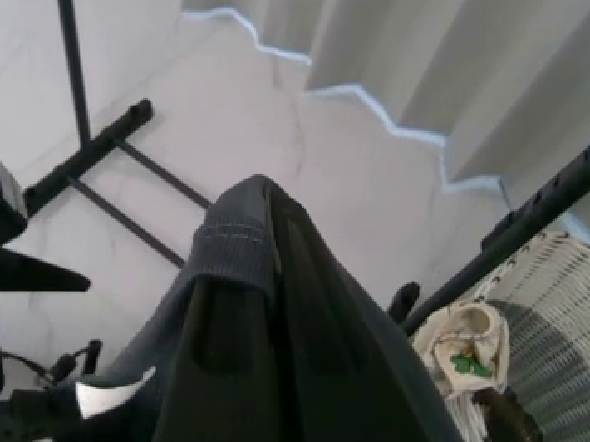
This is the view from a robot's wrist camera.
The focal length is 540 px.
How far from the camera would you say pixel (464, 173) is in metres? 1.32m
Need to know if pixel (165, 200) is further from the camera than pixel (489, 188). Write 1 for yes and 0 for no. 0
From this vantage point, how far off is pixel (39, 324) in metres? 0.93m
Estimate the distance between the camera and pixel (39, 14). Measure in metres. 1.33m
What's the camera depth reading for pixel (447, 2) in metres? 1.12m
